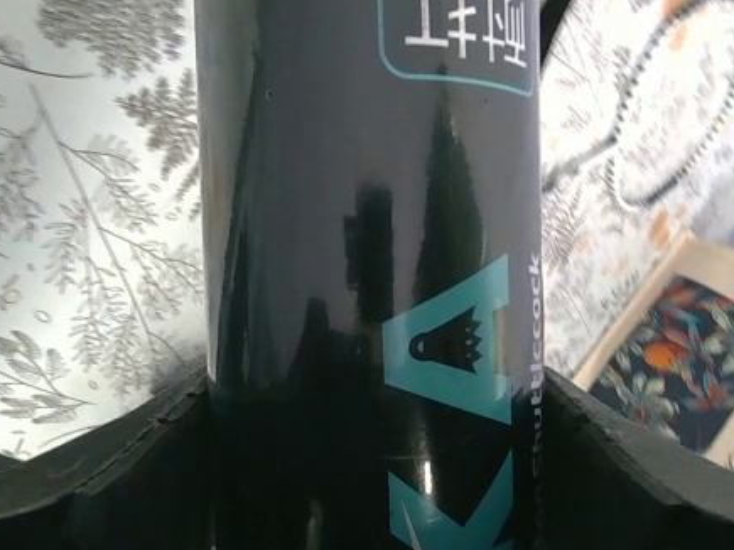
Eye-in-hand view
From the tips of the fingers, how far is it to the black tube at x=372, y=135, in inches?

2.6 inches.

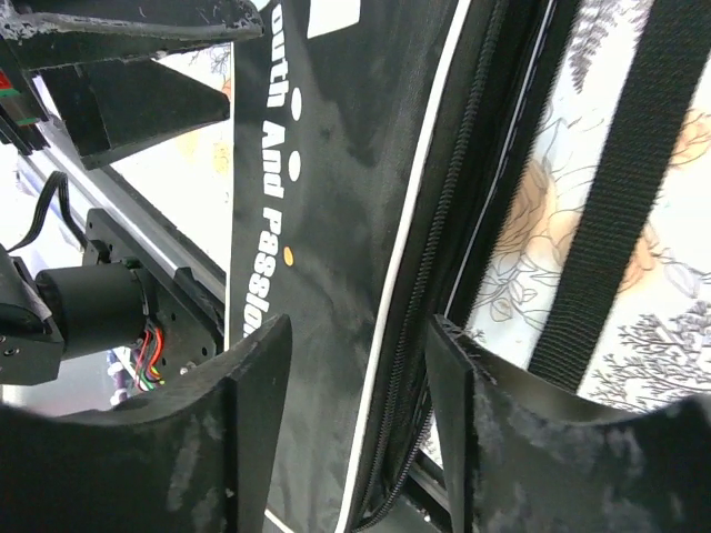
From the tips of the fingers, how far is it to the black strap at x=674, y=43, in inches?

5.1 inches.

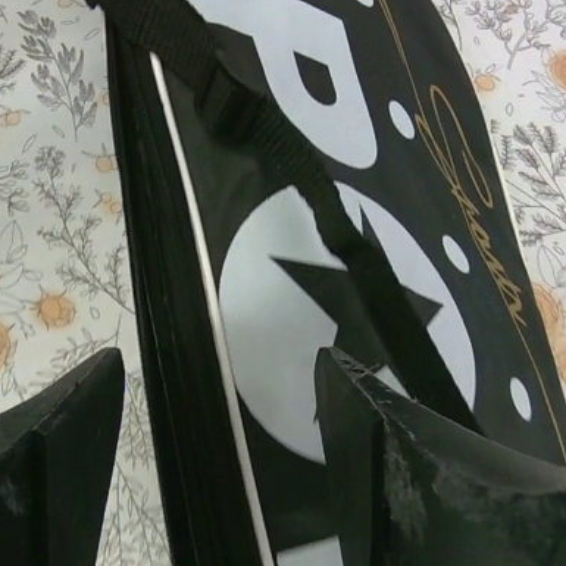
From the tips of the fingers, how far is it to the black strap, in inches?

4.1 inches.

